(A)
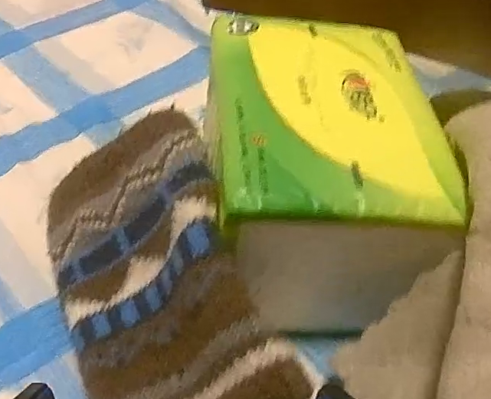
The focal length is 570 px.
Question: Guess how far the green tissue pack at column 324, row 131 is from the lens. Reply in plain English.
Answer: From the lens, the green tissue pack at column 324, row 131 is about 21.4 centimetres away.

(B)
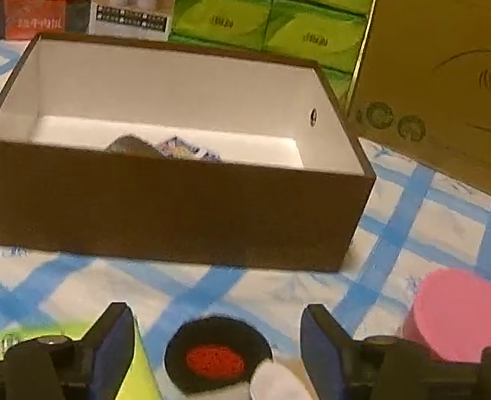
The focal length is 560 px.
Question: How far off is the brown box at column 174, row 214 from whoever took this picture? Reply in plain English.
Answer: The photo places the brown box at column 174, row 214 at a depth of 47.9 centimetres.

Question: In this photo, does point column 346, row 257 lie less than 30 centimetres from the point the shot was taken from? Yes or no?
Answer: no

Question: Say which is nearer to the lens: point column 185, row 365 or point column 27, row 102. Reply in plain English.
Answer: The nearer to the camera, of point column 185, row 365 and point column 27, row 102, is point column 185, row 365.

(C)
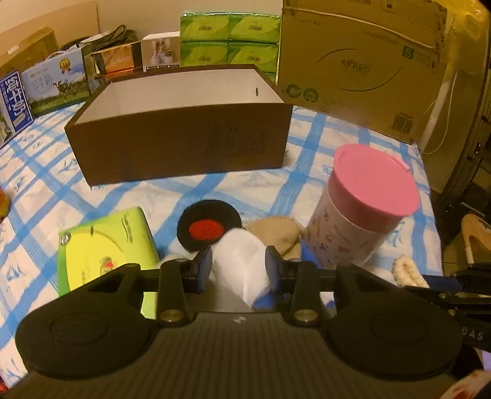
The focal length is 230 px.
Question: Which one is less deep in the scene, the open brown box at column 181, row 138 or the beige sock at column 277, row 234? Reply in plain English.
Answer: Of the open brown box at column 181, row 138 and the beige sock at column 277, row 234, the shallower in depth is the beige sock.

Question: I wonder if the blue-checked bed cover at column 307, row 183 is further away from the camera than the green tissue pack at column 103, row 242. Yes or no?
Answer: yes

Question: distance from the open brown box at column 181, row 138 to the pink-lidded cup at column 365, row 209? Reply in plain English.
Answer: The distance separating the open brown box at column 181, row 138 and the pink-lidded cup at column 365, row 209 is roughly 25.1 centimetres.

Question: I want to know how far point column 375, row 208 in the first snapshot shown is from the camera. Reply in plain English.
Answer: Measured from the camera, point column 375, row 208 in the first snapshot shown is 19.3 centimetres away.

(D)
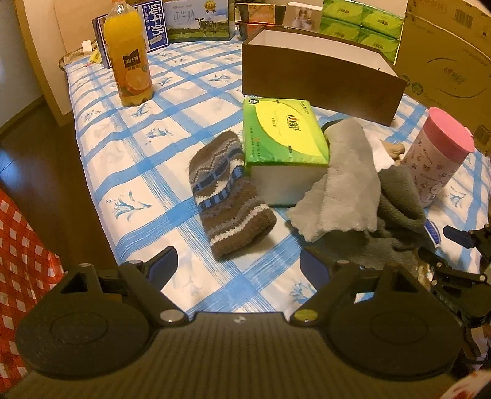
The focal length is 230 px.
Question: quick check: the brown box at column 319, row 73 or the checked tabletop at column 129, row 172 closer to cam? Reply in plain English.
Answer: Of the brown box at column 319, row 73 and the checked tabletop at column 129, row 172, the one in front from the camera's view is the checked tabletop.

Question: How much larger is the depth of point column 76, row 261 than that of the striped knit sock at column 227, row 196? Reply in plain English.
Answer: The range offset of point column 76, row 261 beyond the striped knit sock at column 227, row 196 is 49.9 centimetres.

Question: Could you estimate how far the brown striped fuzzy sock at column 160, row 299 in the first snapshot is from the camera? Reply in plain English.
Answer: Seen from the camera, the brown striped fuzzy sock at column 160, row 299 in the first snapshot lies at a depth of 20.1 centimetres.

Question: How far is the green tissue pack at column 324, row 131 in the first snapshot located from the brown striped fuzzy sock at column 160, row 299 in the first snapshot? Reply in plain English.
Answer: Going straight from the green tissue pack at column 324, row 131 in the first snapshot to the brown striped fuzzy sock at column 160, row 299 in the first snapshot covers 8.7 centimetres.

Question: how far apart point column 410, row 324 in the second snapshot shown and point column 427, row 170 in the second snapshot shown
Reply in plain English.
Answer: The 3D distance between point column 410, row 324 in the second snapshot shown and point column 427, row 170 in the second snapshot shown comes to 43.0 centimetres.

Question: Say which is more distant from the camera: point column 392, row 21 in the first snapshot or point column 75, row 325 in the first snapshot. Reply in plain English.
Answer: Looking at point column 392, row 21 in the first snapshot and point column 75, row 325 in the first snapshot, the one further back is point column 392, row 21 in the first snapshot.

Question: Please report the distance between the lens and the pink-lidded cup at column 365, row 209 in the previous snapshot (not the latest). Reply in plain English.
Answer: From the lens, the pink-lidded cup at column 365, row 209 in the previous snapshot (not the latest) is about 15.7 centimetres away.

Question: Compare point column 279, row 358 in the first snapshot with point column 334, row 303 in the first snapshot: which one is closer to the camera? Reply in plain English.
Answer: Comparing point column 279, row 358 in the first snapshot and point column 334, row 303 in the first snapshot, the smaller distance from the camera belongs to point column 279, row 358 in the first snapshot.

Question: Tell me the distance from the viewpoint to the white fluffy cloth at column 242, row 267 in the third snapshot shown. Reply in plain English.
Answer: Seen from the camera, the white fluffy cloth at column 242, row 267 in the third snapshot shown lies at a depth of 17.1 centimetres.

